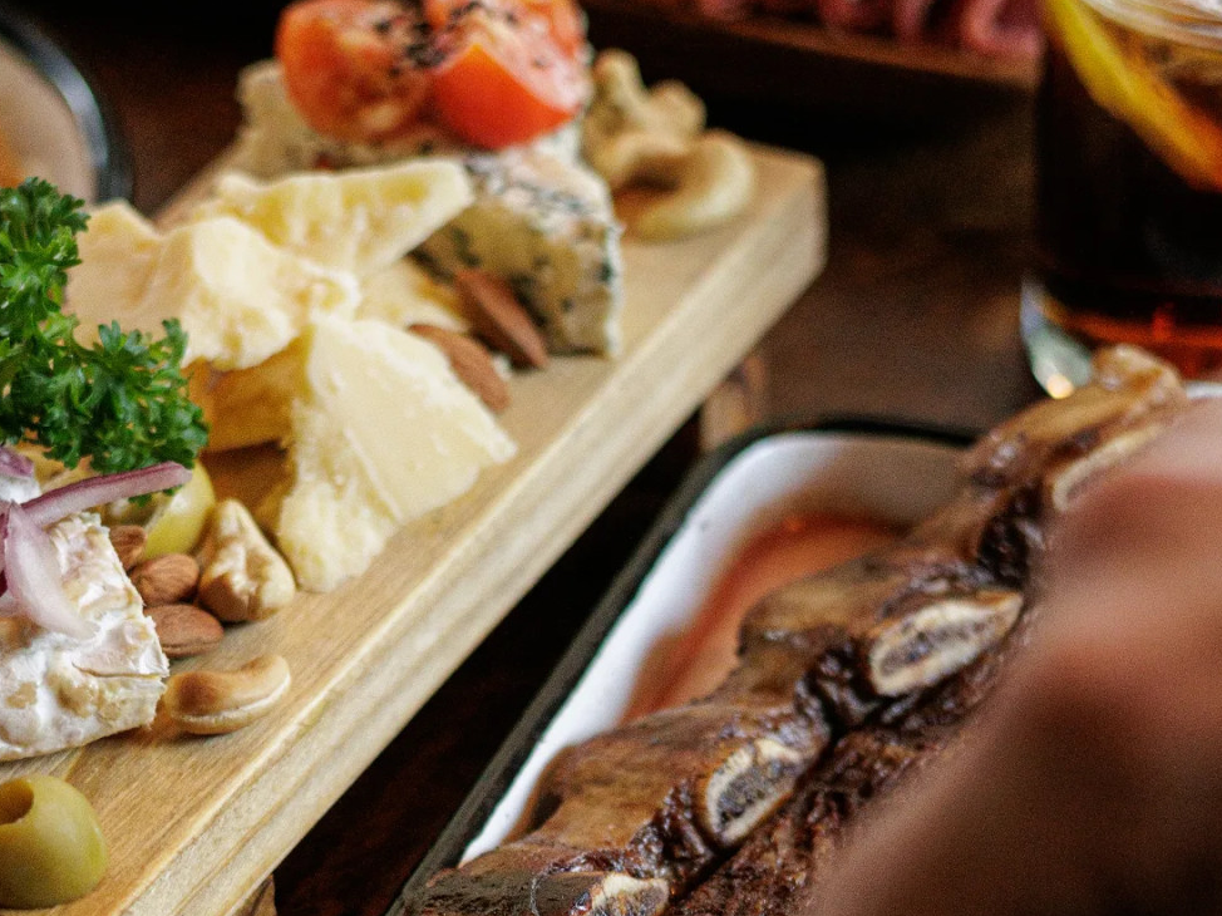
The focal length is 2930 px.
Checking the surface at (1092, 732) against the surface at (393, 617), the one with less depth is the surface at (1092, 732).
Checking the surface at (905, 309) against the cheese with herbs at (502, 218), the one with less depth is the cheese with herbs at (502, 218).
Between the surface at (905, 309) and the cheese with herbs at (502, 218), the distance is 6.9 inches.
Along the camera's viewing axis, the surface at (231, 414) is 22.1 inches out.
